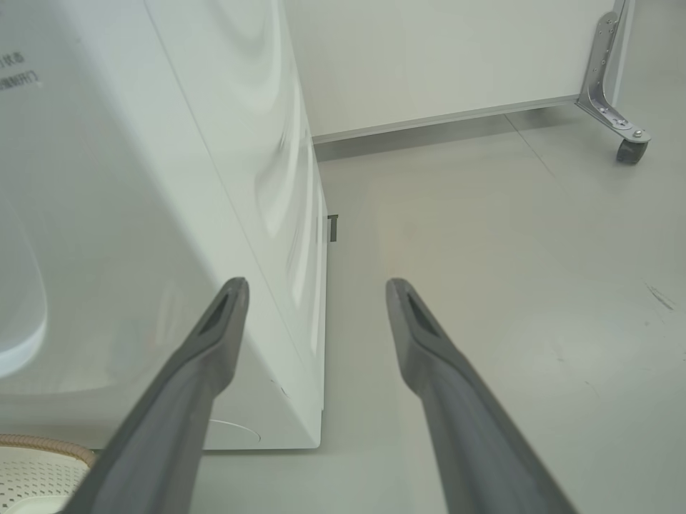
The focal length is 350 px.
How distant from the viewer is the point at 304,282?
394mm

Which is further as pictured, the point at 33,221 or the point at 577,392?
the point at 577,392

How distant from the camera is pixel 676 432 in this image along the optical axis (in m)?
0.366

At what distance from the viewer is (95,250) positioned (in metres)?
0.149

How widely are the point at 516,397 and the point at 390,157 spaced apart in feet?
2.135

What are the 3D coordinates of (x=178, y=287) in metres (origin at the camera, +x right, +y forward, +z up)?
(-0.083, 0.167, -0.015)

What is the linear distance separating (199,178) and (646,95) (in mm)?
1224

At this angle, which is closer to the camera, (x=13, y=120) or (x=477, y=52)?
(x=13, y=120)

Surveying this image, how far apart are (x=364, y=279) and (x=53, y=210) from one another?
0.487 meters

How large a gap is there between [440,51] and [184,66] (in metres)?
0.713

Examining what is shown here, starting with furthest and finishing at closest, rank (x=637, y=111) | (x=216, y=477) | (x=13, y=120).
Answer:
(x=637, y=111), (x=216, y=477), (x=13, y=120)

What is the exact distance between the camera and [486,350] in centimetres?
46.6

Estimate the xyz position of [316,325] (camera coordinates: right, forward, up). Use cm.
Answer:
(-3.5, 44.2, -8.6)

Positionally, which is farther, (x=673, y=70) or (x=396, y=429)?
(x=673, y=70)

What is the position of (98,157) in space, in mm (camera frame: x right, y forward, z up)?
(-90, 123, 37)

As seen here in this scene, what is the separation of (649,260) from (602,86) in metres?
0.471

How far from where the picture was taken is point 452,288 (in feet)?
1.823

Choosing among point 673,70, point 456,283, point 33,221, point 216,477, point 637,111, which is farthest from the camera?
point 673,70

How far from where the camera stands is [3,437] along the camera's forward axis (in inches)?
10.92

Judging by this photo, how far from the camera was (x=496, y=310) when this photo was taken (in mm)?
514

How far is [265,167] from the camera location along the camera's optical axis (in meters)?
0.290

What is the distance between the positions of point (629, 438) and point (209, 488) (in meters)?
0.447

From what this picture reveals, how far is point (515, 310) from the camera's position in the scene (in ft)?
1.675
